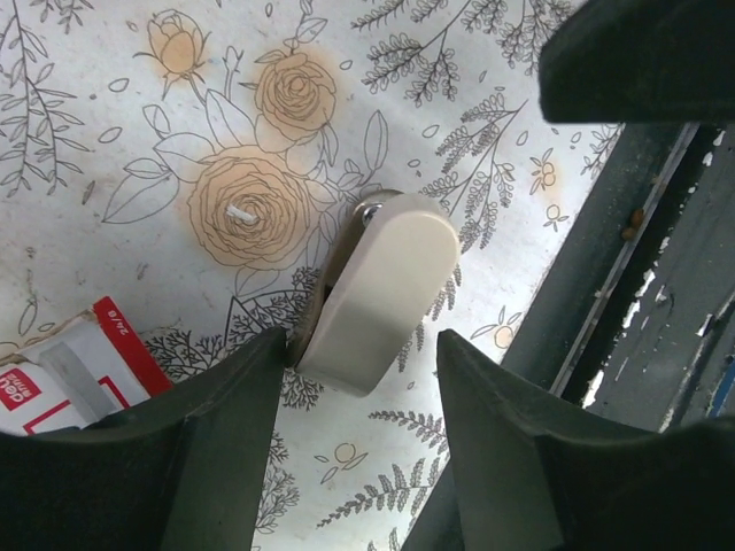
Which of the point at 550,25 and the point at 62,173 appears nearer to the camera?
the point at 62,173

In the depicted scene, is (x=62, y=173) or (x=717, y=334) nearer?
(x=62, y=173)

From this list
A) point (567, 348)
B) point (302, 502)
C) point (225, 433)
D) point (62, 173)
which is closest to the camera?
point (225, 433)

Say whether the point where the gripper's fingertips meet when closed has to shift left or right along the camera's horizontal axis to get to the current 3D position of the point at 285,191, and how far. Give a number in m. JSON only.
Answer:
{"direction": "left", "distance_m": 0.024}

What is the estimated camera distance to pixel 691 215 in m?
0.187

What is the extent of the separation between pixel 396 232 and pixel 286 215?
0.185 feet

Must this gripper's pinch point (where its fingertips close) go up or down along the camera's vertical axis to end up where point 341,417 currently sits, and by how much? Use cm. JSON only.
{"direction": "down", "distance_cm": 3.0}

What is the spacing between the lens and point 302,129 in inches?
5.87

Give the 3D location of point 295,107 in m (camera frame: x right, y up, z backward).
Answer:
(-0.025, 0.058, -0.148)

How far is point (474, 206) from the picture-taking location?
0.165 meters

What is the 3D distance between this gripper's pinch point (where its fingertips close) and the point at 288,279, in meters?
0.031

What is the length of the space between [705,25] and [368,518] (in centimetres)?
16.7

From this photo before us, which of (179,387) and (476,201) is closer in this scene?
(179,387)

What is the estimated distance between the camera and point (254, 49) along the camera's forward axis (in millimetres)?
144

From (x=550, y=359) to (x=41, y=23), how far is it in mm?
208

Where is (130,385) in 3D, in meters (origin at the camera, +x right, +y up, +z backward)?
(-0.070, -0.030, -0.128)

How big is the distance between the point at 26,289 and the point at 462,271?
0.141 metres

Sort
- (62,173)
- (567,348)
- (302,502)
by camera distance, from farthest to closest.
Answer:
(567,348) → (302,502) → (62,173)

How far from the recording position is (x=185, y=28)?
139 mm

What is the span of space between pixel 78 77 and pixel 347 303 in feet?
0.353

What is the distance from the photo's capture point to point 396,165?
0.516 feet

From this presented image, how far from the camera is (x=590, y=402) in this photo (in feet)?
0.595

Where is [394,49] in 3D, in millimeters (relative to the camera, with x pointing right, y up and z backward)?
(8, 81, -155)

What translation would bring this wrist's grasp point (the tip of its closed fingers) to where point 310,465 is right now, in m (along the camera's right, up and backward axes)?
(-0.017, -0.046, -0.007)

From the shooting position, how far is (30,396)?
0.405 feet

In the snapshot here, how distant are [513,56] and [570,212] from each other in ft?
0.206

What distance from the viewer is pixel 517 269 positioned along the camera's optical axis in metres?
0.171
